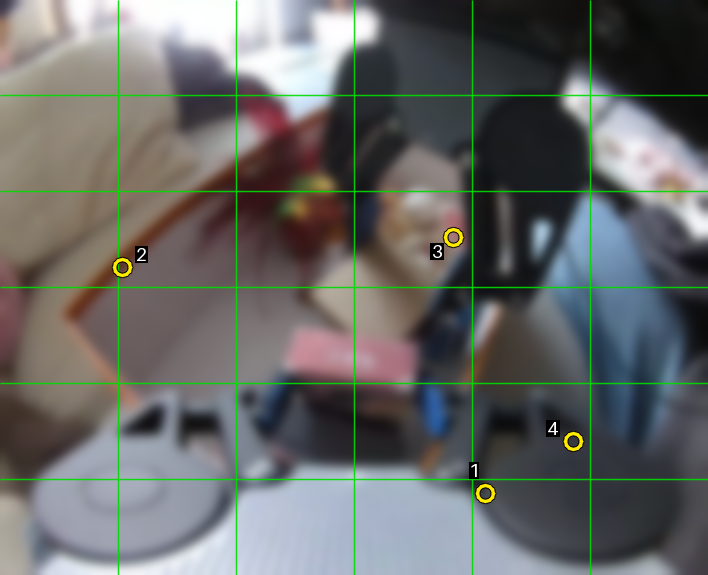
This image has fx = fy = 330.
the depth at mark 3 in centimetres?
24.8 cm
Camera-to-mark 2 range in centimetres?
18.9 cm
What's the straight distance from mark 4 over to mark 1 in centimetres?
2.9 cm
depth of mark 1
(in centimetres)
5.2 cm
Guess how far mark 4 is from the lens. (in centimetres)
6.1 cm
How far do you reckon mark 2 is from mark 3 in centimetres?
24.9 cm
